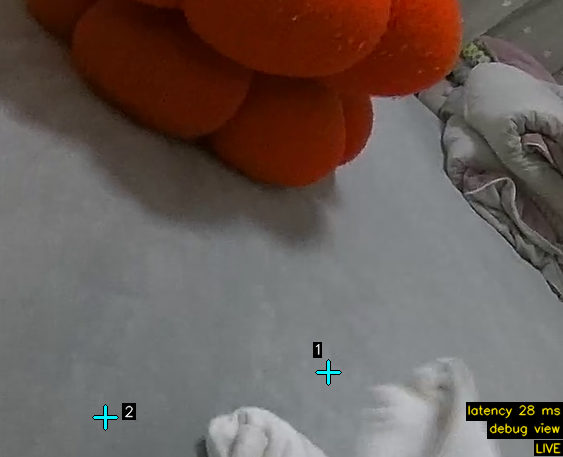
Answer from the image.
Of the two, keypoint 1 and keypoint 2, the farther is keypoint 1.
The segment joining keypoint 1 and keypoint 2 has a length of 18 cm.
